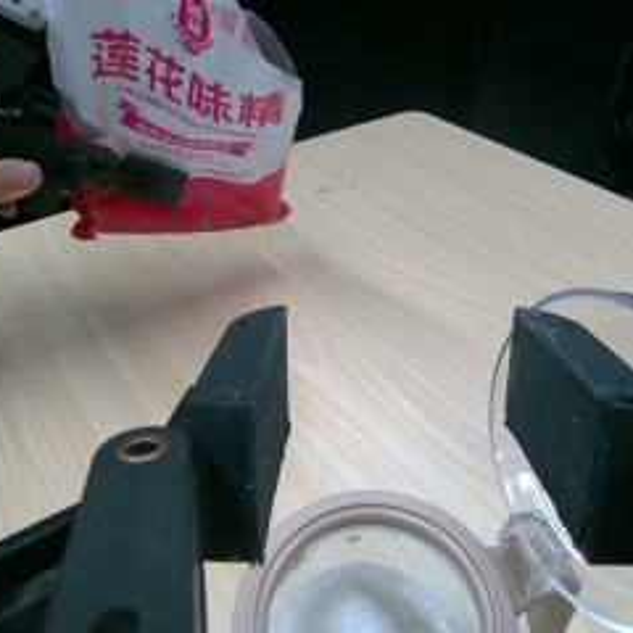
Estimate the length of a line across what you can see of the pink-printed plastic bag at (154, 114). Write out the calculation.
Physical size ≈ 13.2 cm
Endpoints: (65, 120), (300, 105)
Apparent size = √((300 - 65)² + (120 - 105)²) = 235 px
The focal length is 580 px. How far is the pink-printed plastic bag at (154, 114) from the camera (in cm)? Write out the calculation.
Distance from the camera = focal length × physical size / apparent size = 580 × 13.2 / 235 = 32.6 cm
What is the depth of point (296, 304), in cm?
41.5
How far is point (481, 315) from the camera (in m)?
0.407
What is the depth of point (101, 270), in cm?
44.8
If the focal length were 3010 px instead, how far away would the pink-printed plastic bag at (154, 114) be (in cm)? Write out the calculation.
Distance from the camera = focal length × physical size / apparent size = 3010 × 13.2 / 235 = 169.1 cm
